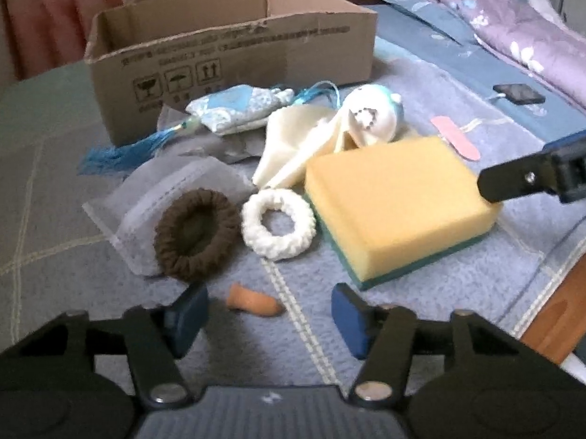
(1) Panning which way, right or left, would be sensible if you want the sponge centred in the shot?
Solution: right
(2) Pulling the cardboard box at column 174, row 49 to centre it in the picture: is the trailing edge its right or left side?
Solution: left
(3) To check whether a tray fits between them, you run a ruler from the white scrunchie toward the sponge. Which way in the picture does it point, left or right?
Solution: right
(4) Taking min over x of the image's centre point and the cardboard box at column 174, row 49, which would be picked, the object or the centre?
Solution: the object
